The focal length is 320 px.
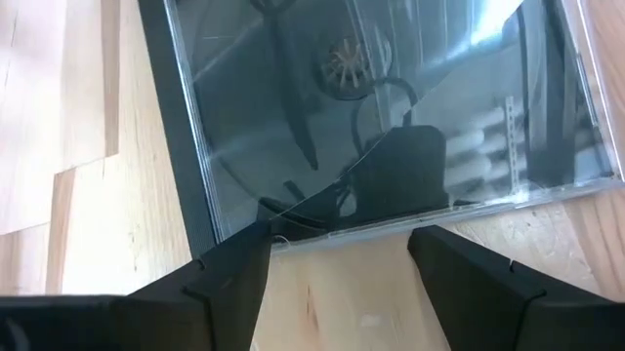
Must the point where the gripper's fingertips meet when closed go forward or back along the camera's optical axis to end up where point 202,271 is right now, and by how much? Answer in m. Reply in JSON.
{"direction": "back", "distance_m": 0.041}

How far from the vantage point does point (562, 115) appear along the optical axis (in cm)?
9.2

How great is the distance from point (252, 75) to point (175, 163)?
0.149 ft

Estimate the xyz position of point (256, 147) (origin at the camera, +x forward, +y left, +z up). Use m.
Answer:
(0.117, 0.021, 0.011)

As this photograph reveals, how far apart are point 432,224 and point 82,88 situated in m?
0.166

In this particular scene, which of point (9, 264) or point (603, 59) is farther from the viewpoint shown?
point (9, 264)

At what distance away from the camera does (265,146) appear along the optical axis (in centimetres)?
11.6

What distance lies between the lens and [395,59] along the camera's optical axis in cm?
10.9

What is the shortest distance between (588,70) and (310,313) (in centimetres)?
11.0

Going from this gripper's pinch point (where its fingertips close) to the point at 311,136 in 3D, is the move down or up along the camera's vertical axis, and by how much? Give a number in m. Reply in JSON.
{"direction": "up", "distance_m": 0.033}

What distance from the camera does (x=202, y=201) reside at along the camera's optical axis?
0.117m

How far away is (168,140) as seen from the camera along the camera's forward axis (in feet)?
0.411

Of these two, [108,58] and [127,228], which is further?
[108,58]

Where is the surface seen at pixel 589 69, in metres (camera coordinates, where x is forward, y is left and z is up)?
(0.092, -0.080, 0.032)

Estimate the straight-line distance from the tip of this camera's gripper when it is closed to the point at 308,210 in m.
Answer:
0.015

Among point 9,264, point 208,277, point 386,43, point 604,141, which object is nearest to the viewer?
point 208,277

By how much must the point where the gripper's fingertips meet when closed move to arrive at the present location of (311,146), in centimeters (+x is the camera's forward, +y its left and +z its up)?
(0.2, 1.2, 2.9)

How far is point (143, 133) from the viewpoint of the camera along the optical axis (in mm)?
133

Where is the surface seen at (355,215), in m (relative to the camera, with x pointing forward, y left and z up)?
(0.101, -0.013, -0.012)

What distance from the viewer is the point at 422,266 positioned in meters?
0.096

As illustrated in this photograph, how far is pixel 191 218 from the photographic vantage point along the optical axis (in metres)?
0.117

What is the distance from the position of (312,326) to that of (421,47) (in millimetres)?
98

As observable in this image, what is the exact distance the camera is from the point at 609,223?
3.26 inches

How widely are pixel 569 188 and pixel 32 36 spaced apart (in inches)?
9.86

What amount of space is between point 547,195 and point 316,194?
0.220 feet

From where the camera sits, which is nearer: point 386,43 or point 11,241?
point 386,43

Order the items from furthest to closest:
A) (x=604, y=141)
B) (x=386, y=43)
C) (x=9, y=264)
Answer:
1. (x=9, y=264)
2. (x=386, y=43)
3. (x=604, y=141)
